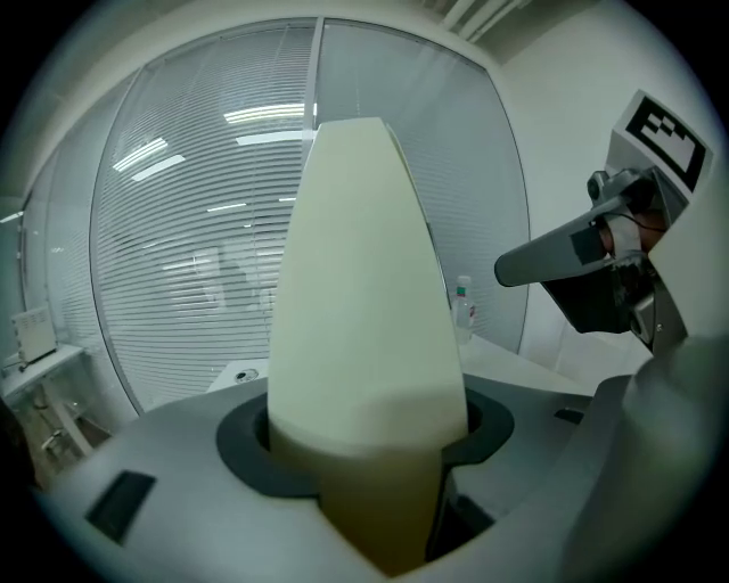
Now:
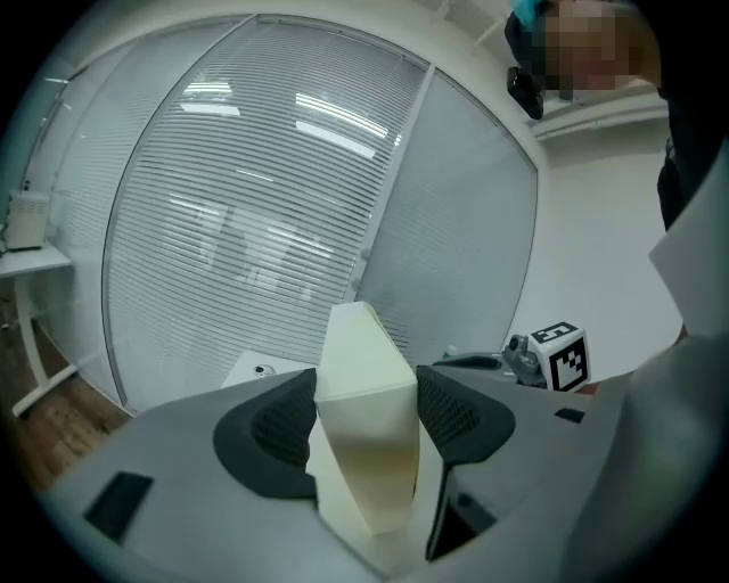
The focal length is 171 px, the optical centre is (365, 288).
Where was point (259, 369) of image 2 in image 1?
[241, 375]
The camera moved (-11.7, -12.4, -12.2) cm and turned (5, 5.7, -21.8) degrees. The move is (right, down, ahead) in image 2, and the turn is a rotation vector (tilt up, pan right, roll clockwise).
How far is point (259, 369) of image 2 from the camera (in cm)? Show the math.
In image 1: (241, 375)
Lens distortion: too large to triangulate
Depth by eye ≈ 43.5 cm
